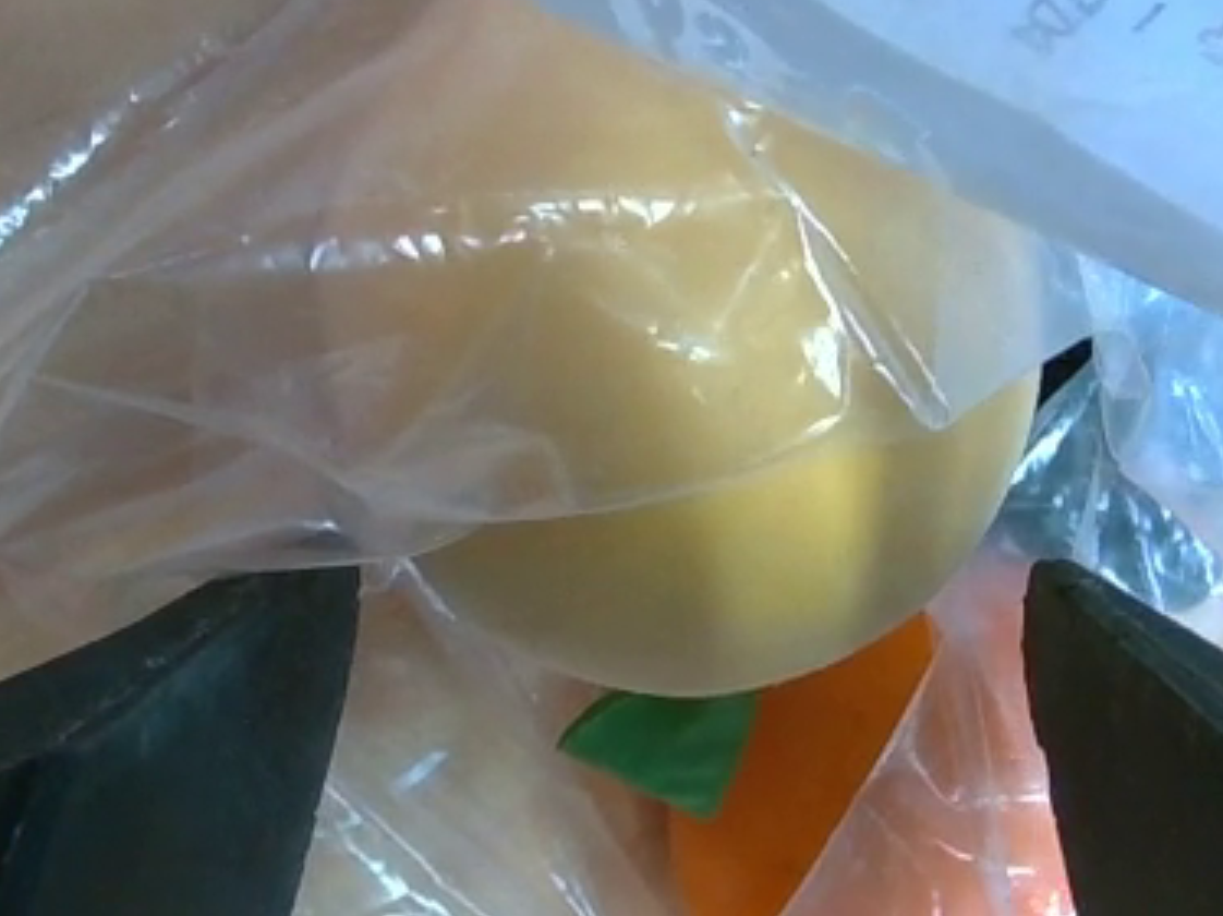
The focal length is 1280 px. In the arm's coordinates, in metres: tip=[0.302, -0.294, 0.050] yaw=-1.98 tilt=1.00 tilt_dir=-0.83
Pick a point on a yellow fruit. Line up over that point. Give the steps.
Yellow fruit: at (704, 443)
Going straight down, the gripper lands at: (684, 575)
Gap right in the image ≈ -0.008 m
Gap up in the image ≈ 0.016 m
Image right, in the arm's axes = (cos(yaw), sin(yaw)) = (cos(-1.98), sin(-1.98)) = (-0.398, -0.917)
Image up, in the arm's axes = (-sin(yaw), cos(yaw)) = (0.917, -0.398)
Move = gap right × image right + gap up × image up = -0.008 × (-0.398, -0.917) + 0.016 × (0.917, -0.398) = (0.018, 0.001) m
Target = tip + move = (0.302, -0.294) + (0.018, 0.001) = (0.320, -0.293) m
Length of the move = √(0.018² + 0.001²) = 0.018 m
Lined up before the move (within 0.02 m)? 0.018 < 0.02, so yes
